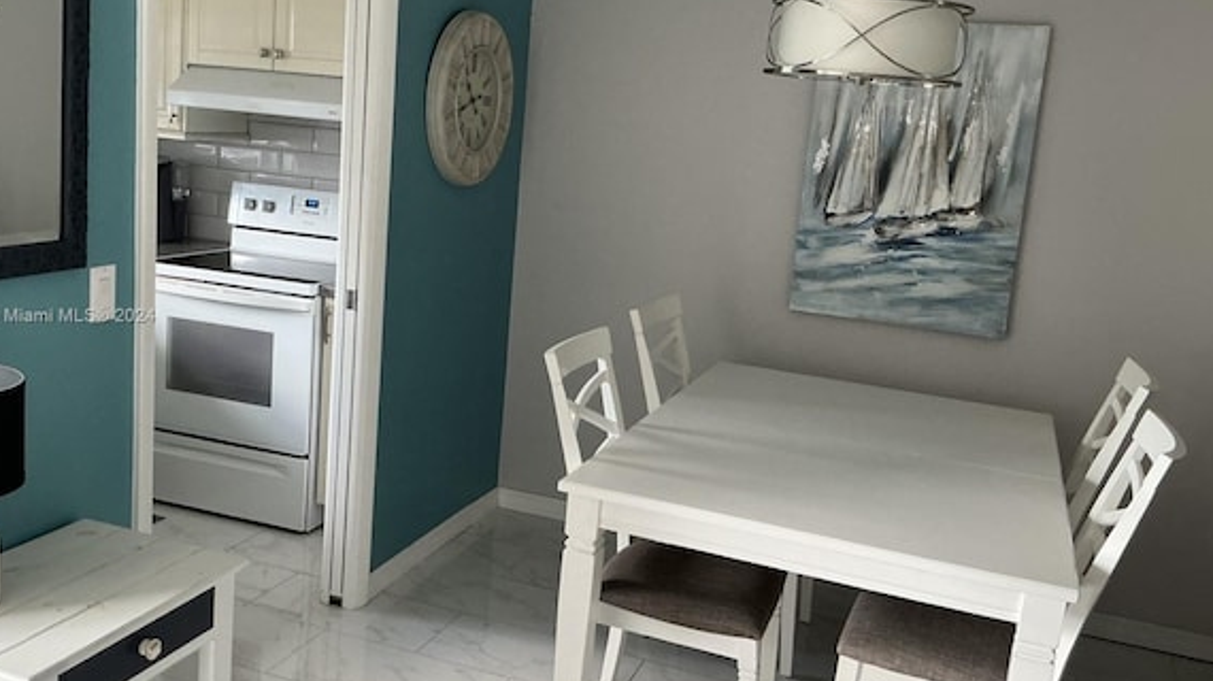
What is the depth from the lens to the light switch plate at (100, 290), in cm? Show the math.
Edges: (102, 265), (102, 322)
True size across the view ≈ 11.1 cm
Size in the image = 322 - 265 = 57 px
Focal length ≈ 1170 px
Distance from the camera = focal length · true size / size in the image = 1170 · 11.1 / 57 = 227.8 cm
